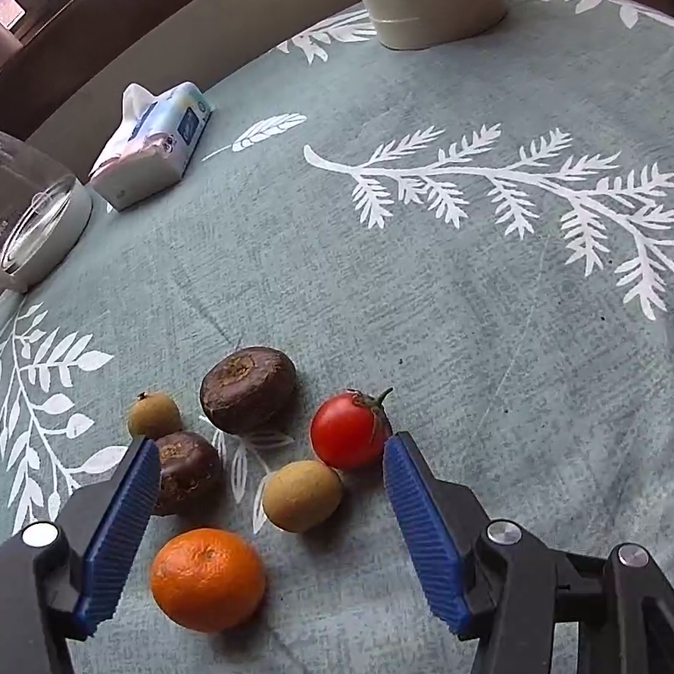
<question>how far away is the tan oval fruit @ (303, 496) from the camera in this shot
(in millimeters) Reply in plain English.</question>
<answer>Along the camera's viewing axis, the tan oval fruit @ (303, 496) is 149 millimeters out.</answer>
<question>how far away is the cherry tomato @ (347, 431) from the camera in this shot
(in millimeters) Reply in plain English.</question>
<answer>Along the camera's viewing axis, the cherry tomato @ (347, 431) is 154 millimeters out.</answer>
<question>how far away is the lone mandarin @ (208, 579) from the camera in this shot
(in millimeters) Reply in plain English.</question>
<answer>Along the camera's viewing axis, the lone mandarin @ (208, 579) is 136 millimeters out.</answer>
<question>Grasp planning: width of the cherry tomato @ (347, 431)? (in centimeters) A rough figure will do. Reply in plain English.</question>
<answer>The width across the cherry tomato @ (347, 431) works out to 3 centimeters.</answer>
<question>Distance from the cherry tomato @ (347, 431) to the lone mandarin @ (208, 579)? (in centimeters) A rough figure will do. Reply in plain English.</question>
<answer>A straight line from the lone mandarin @ (208, 579) to the cherry tomato @ (347, 431) would be 7 centimeters long.</answer>
